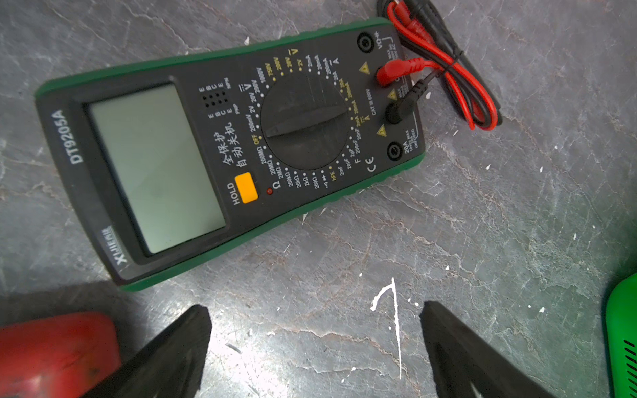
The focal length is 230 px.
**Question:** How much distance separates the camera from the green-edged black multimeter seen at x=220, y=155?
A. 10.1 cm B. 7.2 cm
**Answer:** A

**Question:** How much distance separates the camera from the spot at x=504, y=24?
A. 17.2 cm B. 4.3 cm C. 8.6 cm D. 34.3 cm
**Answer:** A

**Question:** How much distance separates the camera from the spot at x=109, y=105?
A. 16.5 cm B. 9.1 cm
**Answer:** B

